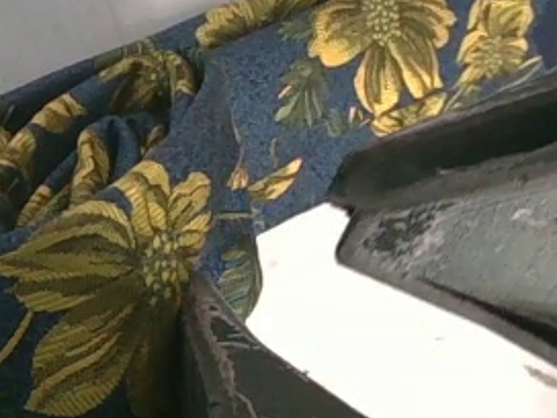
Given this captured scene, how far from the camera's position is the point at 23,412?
0.361ft

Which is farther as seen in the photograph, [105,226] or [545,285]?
[545,285]

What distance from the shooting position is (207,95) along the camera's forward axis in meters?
0.139

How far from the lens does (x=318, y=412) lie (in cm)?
8.8

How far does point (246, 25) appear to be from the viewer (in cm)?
20.4

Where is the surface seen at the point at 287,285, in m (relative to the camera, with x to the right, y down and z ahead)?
(0.001, 0.021, 0.251)

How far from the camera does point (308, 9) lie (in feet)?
0.707

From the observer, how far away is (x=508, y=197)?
15.0 centimetres

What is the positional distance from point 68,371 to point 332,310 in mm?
168

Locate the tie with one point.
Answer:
[371,50]

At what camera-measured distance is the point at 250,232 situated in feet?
0.501

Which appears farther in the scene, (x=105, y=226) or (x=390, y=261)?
(x=390, y=261)

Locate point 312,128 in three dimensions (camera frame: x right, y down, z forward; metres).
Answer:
(0.007, -0.019, 0.215)

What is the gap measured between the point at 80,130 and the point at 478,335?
0.247m

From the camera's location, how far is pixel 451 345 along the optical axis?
1.121ft

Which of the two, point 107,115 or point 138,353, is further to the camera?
point 107,115

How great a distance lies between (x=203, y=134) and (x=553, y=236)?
0.201 feet

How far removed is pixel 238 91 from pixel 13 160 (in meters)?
0.073
